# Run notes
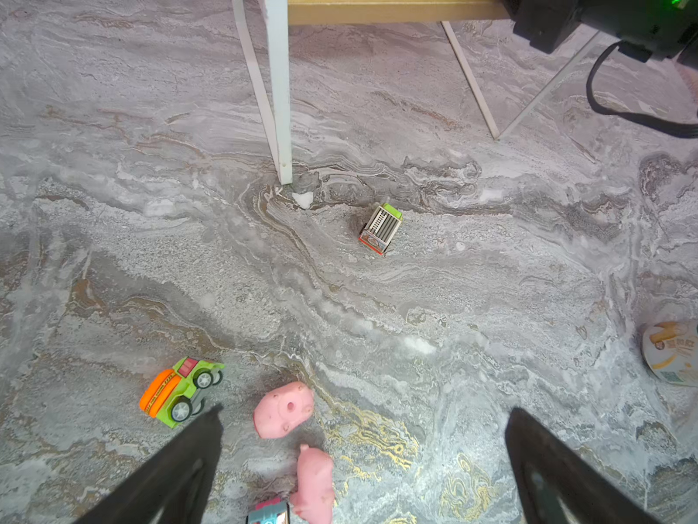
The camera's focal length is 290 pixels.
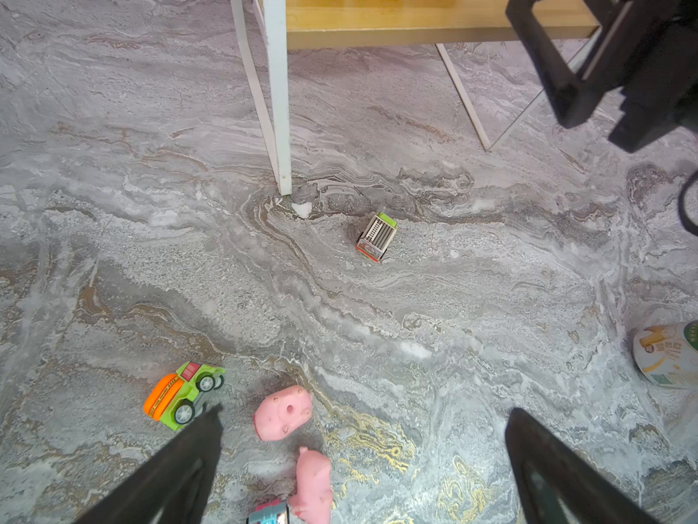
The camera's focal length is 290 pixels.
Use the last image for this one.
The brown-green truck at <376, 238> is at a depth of 28.2 centimeters.
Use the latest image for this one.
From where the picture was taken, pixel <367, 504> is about 24.7 centimeters away.
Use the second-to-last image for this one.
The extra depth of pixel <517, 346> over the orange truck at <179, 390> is 8.5 centimeters.
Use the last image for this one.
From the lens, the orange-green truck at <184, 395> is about 22.6 centimeters away.
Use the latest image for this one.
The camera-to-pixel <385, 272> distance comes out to 31.3 centimeters.
